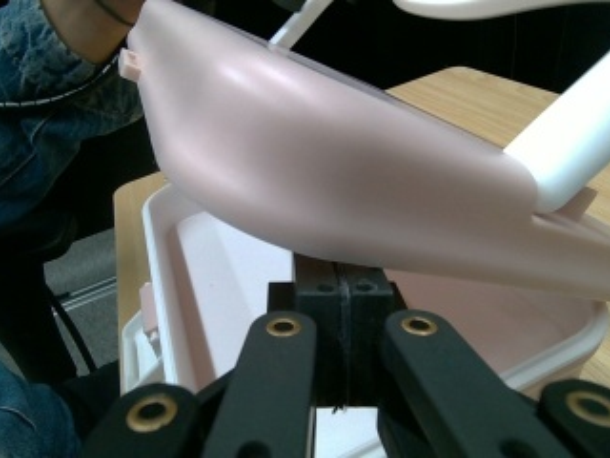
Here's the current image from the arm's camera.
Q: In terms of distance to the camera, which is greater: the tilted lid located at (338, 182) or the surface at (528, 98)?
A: the surface at (528, 98)
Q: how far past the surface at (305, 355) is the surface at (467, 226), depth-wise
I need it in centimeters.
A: roughly 2.7 cm
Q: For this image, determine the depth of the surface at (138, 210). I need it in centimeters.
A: roughly 51.9 cm
